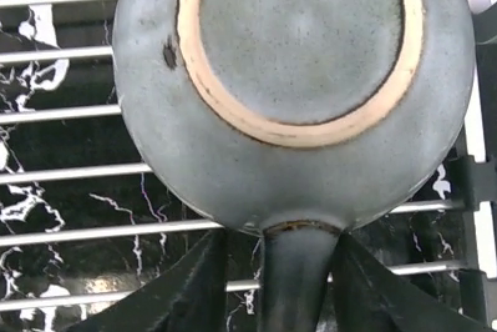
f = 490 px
- I need to know whether the grey-green cup located at (292,50) is less than 140 mm from the hand's fingertips.
- yes
